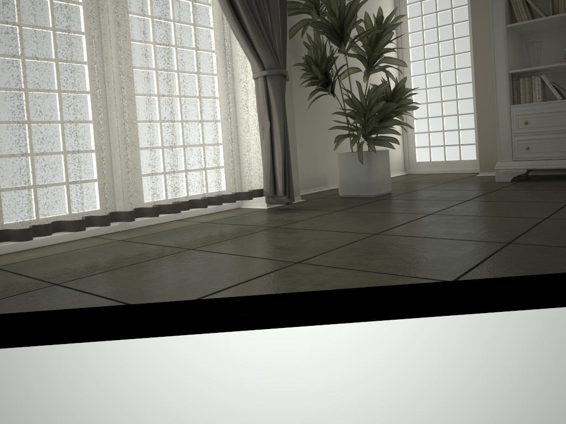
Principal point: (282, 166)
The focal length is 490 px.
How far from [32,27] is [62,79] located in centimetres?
26

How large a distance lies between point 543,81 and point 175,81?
10.3ft

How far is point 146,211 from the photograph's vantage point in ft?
8.91

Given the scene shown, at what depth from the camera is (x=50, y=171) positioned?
2.36 metres

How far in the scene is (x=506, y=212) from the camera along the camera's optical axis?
2.62 meters

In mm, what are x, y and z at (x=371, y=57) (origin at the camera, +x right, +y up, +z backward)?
(728, 895, -4029)

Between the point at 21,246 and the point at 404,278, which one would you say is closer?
the point at 404,278

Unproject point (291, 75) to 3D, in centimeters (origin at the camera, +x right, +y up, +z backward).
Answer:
(6, 71, -381)

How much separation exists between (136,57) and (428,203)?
200cm

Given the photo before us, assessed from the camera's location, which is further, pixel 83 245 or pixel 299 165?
pixel 299 165

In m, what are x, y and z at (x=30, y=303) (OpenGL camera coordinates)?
(-0.79, -0.43, -1.53)

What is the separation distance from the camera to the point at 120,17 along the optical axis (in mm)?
2654

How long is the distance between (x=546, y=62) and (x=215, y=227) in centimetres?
345

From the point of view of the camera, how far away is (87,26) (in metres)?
2.45

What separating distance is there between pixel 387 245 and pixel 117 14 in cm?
181

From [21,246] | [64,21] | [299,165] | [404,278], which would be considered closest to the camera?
[404,278]

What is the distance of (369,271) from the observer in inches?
64.0

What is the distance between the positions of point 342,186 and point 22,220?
7.95 feet

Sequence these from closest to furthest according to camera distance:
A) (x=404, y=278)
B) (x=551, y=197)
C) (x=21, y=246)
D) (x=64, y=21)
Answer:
(x=404, y=278) → (x=64, y=21) → (x=21, y=246) → (x=551, y=197)

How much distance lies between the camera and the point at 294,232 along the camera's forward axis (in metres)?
2.46

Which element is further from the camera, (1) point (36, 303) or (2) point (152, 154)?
(2) point (152, 154)

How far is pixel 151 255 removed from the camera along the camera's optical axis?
2135mm

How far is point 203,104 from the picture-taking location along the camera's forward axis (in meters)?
3.08
